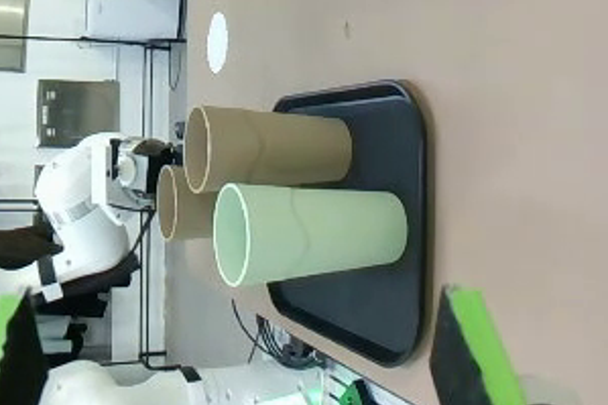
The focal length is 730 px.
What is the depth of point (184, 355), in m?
4.339
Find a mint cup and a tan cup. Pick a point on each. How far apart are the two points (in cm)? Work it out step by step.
Mint cup: at (271, 233), depth: about 58.0 cm
Tan cup: at (230, 145), depth: about 68.1 cm
Gap across the image: about 7.1 cm
Depth gap = 68.1 - 58.0 = 10.1 cm
Total distance = sqrt(gap across the image^2 + depth gap^2) = sqrt(7.1^2 + 10.1^2) = 12.3 cm
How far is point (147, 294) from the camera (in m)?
4.616
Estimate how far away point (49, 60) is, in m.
4.562
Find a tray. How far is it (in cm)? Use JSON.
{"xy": [371, 312], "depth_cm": 68.4}
